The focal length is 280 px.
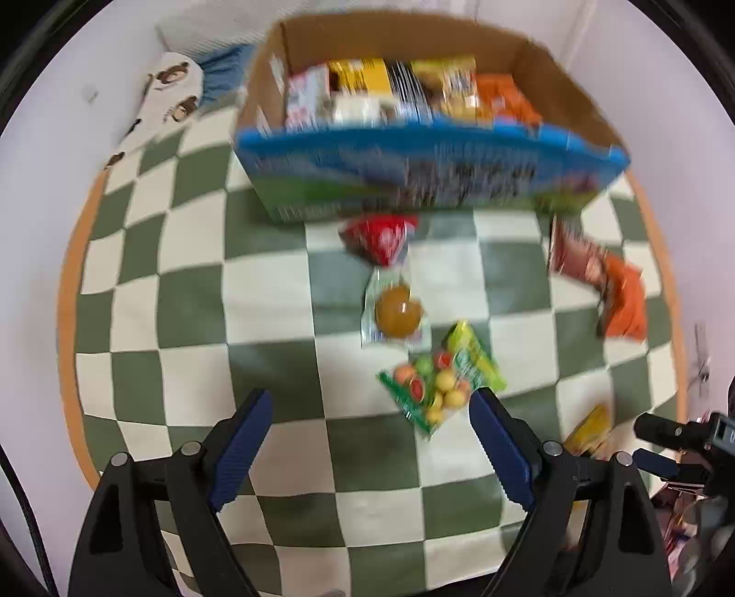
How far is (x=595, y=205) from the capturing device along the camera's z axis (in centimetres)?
25.3

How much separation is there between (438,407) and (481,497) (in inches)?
4.31

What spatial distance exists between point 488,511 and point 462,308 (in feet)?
0.67

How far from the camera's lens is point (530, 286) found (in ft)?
0.78

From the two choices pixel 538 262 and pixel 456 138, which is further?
pixel 538 262

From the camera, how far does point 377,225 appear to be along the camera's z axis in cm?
21.9

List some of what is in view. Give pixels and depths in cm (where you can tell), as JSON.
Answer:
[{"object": "crinkled orange pouch", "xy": [625, 298]}, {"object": "yellow pack", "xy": [590, 427], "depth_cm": 21.2}, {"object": "clear wrapper", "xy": [395, 312]}, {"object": "cardboard box", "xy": [565, 92]}, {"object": "round bench", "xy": [152, 257], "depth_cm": 22.5}, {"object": "red packet", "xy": [381, 236], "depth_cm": 21.8}]

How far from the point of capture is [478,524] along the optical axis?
20.4 centimetres

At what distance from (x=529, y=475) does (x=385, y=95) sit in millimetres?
313

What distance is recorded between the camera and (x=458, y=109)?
0.797 ft

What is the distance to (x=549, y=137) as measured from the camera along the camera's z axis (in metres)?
0.13

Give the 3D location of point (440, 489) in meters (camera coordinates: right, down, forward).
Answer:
(0.065, 0.163, 0.215)

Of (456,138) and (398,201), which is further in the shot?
(398,201)

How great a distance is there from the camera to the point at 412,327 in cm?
22.5

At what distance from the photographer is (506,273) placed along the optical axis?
23.9 centimetres

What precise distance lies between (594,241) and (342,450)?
354mm

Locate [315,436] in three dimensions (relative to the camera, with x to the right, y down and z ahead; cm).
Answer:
(-4.7, 10.9, 22.5)
